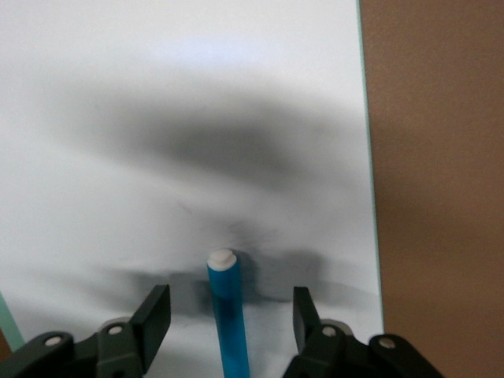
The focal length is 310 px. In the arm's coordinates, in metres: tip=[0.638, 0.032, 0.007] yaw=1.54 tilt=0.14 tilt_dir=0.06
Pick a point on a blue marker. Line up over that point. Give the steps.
Blue marker: at (228, 315)
Where the gripper would land: (233, 301)
Offset right in the picture ≈ -0.003 m
Offset up in the picture ≈ -0.006 m
Picture right, in the arm's axes = (cos(yaw), sin(yaw)) = (cos(1.54), sin(1.54)) = (0.031, 1.000)
Picture up, in the arm's axes = (-sin(yaw), cos(yaw)) = (-1.000, 0.031)
Move = offset right * picture right + offset up * picture up = -0.003 * (0.031, 1.000) + (-0.006) * (-1.000, 0.031) = (0.006, -0.003) m
New position = tip + move = (0.638, 0.032) + (0.006, -0.003) = (0.644, 0.029) m
Length of the move = sqrt(0.006^2 + (-0.003)^2) = 0.007 m
Lined up before moving (within 0.02 m)? 0.007 < 0.02, so yes
